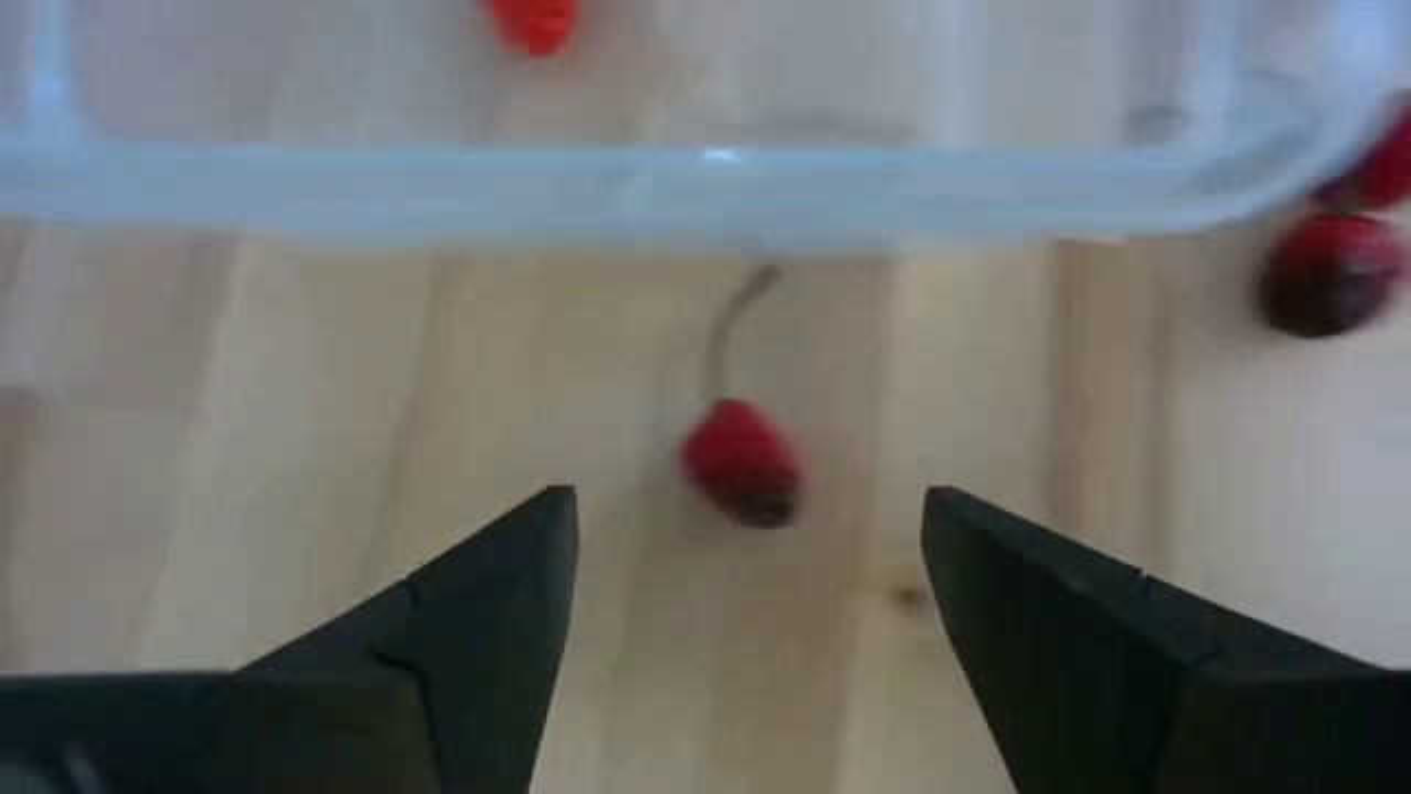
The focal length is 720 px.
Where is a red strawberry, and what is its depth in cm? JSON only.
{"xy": [1334, 265], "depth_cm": 13.0}
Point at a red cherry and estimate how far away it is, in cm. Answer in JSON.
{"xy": [1374, 186], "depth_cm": 13.6}
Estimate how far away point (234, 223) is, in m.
0.148
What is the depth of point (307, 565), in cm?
13.9
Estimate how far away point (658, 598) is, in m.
0.137
